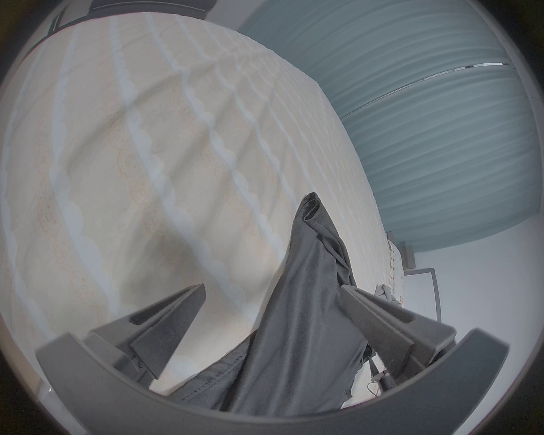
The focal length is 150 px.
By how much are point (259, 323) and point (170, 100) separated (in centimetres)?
25.5

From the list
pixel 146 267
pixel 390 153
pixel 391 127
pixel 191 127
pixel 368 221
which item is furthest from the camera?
pixel 390 153

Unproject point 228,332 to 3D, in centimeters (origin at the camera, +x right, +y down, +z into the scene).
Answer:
(-3.8, 10.3, 10.8)

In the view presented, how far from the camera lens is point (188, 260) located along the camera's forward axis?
104mm

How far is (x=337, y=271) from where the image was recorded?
251mm

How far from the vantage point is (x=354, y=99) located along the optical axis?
94.4 centimetres

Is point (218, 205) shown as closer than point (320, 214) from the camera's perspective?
Yes

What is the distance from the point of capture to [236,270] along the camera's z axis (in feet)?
0.427

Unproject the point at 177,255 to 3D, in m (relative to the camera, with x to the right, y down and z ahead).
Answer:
(-0.072, 0.029, 0.100)

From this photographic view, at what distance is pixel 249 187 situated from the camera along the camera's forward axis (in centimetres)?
16.4

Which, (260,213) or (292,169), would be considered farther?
(292,169)

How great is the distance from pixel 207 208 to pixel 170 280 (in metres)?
0.067

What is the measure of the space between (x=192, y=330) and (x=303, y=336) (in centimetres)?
14.7

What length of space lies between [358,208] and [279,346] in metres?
0.514

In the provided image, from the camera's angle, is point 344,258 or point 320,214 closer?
point 320,214

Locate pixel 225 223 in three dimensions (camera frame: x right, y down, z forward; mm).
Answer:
(-43, 6, 135)

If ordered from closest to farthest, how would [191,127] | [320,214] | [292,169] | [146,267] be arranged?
[146,267] → [191,127] → [320,214] → [292,169]

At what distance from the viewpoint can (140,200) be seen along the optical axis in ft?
0.286

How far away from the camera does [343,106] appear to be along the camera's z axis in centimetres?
102.3

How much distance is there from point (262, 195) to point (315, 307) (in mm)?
175

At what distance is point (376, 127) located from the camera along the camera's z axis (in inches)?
38.39

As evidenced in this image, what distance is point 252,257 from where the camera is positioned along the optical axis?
14.6 centimetres

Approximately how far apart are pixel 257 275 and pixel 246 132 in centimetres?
17.9
